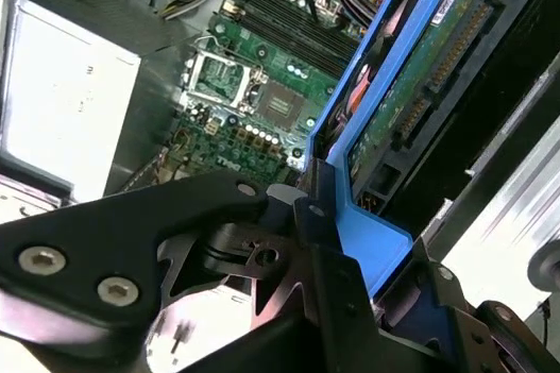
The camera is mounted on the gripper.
Ignore everything else; how wide is the square chip at 281,105?
A: 0.086 meters B: 0.183 meters C: 0.041 meters
-> C
Camera distance of the square chip at 281,105?
A: 0.426 meters B: 0.858 meters
-> A
